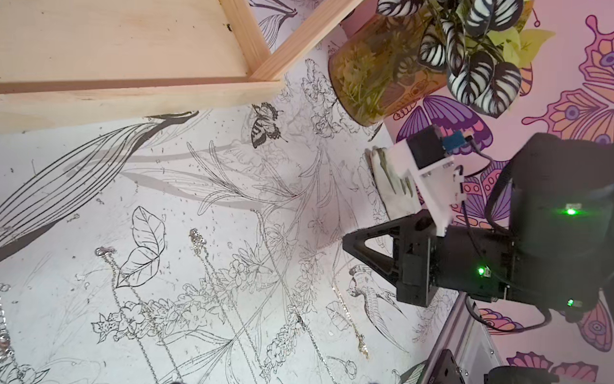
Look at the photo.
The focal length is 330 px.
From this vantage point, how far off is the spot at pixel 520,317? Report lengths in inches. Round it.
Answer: 28 in.
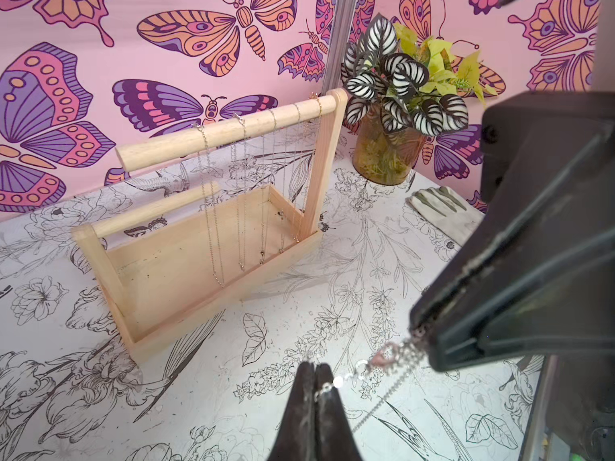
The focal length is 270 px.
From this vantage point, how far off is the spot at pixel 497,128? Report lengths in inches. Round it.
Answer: 4 in.
